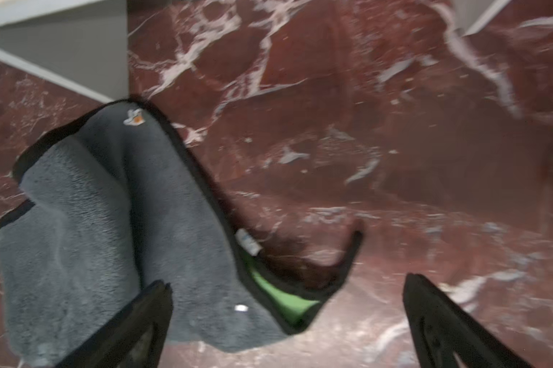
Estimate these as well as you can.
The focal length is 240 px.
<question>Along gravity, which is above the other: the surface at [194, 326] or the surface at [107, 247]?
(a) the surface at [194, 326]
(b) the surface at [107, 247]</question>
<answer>b</answer>
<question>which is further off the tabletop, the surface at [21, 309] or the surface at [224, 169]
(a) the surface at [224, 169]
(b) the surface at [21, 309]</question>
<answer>b</answer>
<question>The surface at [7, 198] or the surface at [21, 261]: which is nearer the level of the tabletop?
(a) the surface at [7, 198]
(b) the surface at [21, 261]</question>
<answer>a</answer>
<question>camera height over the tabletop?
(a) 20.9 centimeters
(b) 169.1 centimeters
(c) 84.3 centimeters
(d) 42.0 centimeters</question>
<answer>a</answer>
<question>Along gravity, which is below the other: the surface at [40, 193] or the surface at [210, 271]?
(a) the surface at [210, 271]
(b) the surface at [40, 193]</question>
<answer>a</answer>
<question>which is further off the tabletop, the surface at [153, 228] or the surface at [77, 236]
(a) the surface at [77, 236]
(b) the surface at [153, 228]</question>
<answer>a</answer>
